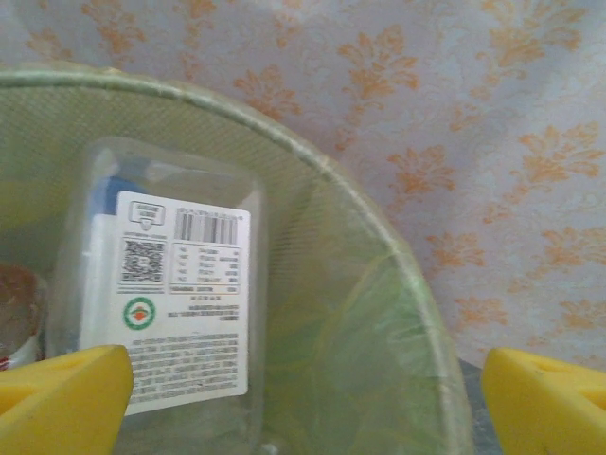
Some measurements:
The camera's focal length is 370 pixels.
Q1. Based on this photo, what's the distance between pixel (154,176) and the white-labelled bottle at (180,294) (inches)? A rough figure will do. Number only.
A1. 2

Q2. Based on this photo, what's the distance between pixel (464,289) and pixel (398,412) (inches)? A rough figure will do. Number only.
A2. 11

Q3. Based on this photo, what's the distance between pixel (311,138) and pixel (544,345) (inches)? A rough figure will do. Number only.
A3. 13

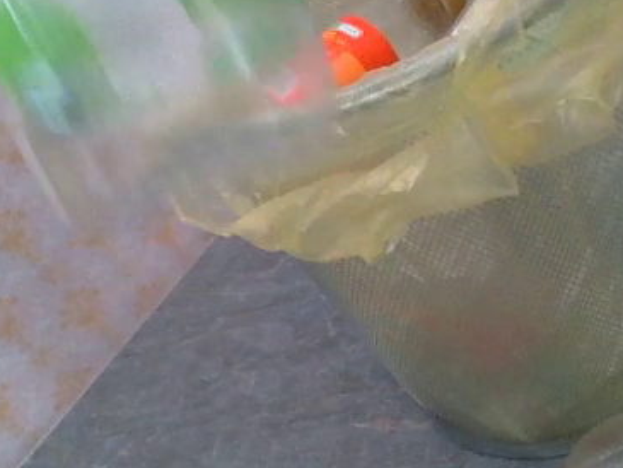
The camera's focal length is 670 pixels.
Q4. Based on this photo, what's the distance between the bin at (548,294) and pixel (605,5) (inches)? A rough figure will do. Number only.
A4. 5

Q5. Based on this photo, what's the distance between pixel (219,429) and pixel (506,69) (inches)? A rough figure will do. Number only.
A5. 17

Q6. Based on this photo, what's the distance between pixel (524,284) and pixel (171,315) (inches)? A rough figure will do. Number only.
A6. 21

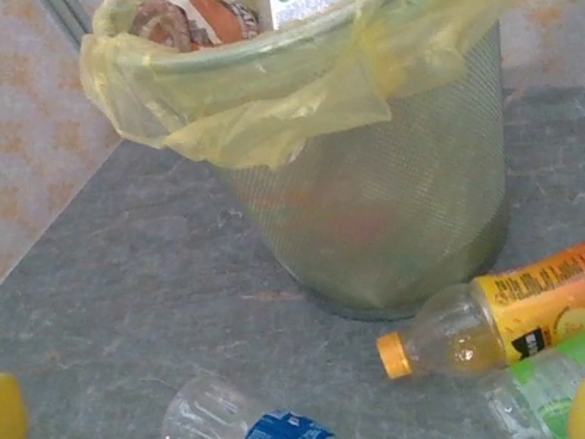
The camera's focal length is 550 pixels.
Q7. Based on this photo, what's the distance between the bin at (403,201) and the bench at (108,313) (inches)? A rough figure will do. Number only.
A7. 15

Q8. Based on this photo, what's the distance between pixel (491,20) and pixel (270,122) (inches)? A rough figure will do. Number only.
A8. 5

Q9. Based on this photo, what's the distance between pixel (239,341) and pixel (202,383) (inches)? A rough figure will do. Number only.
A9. 3

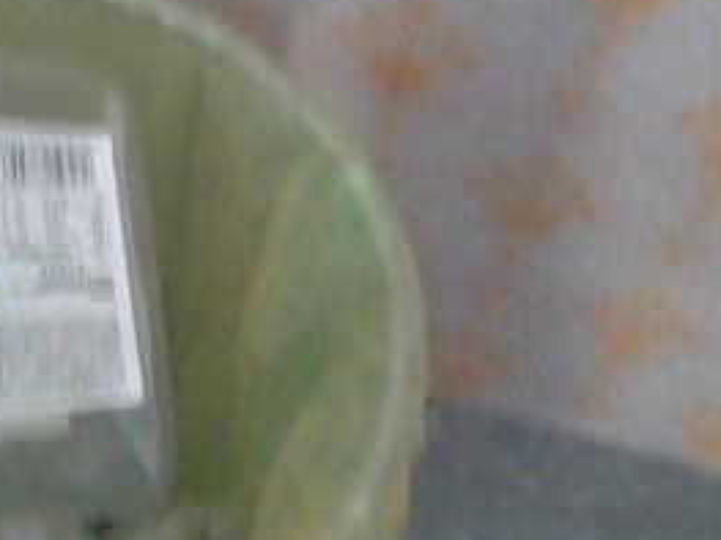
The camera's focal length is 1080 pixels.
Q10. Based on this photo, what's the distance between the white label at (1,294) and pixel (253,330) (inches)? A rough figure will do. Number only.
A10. 3

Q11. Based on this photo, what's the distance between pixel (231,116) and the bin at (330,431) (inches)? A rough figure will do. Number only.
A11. 5

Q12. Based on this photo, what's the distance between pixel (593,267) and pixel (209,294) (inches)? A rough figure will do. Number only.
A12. 9

